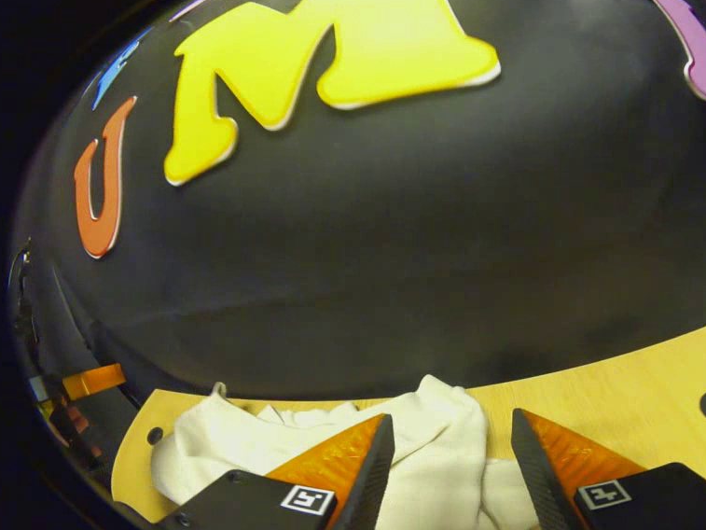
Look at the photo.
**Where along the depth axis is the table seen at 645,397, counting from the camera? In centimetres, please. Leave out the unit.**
16.4

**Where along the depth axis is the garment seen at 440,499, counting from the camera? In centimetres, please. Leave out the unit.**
16.3

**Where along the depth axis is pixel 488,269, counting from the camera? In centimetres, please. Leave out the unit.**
25.3

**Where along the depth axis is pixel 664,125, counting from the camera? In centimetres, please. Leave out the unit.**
14.2

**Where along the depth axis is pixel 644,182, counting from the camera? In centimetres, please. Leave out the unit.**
17.4

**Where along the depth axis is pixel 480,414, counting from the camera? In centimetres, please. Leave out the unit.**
24.4

